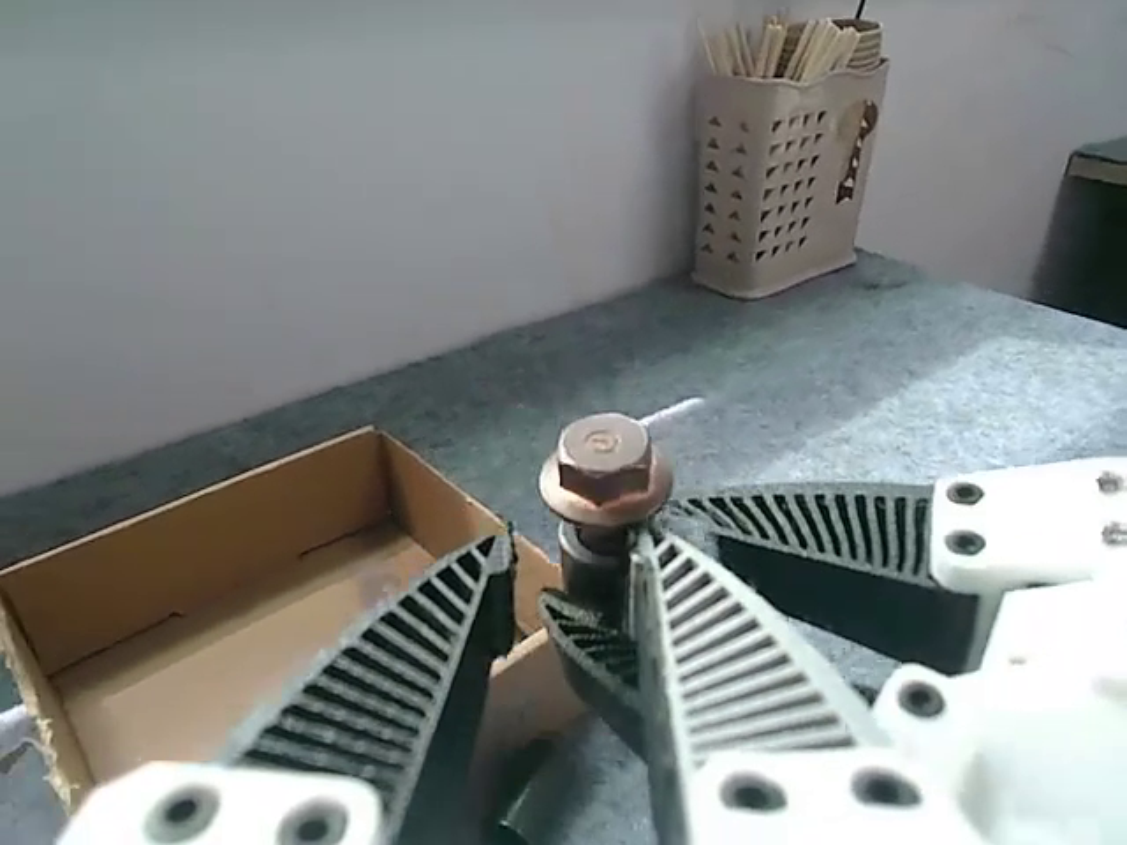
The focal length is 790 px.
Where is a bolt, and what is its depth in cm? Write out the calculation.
Pixel: (604, 453)
Opposite edges: (557, 458), (652, 458)
Span in pixels = 652 - 557 = 95 px
Actual span ≈ 1.5 cm
Distance from the camera = focal length * actual span / span in pixels = 790 * 1.5 / 95 = 12.5 cm
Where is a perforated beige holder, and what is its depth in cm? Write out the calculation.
Pixel: (784, 148)
Opposite edges: (788, 285), (792, 82)
Span in pixels = sqrt((792 - 788)^2 + (285 - 82)^2) = 203 px
Actual span ≈ 15.1 cm
Distance from the camera = focal length * actual span / span in pixels = 790 * 15.1 / 203 = 58.8 cm
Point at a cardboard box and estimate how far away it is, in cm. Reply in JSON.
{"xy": [154, 629], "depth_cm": 32.1}
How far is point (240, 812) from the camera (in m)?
0.07
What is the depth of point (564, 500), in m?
0.13
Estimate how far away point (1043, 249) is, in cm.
101.3
